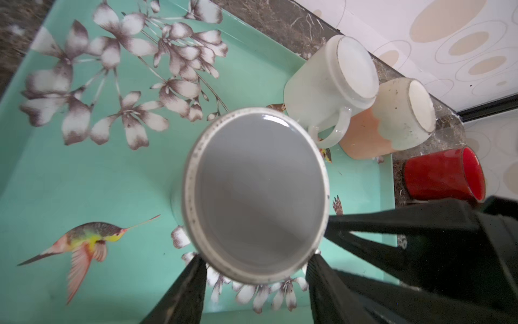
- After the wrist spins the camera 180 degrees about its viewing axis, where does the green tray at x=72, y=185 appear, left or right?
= right
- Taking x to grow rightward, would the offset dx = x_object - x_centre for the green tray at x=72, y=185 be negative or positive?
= negative
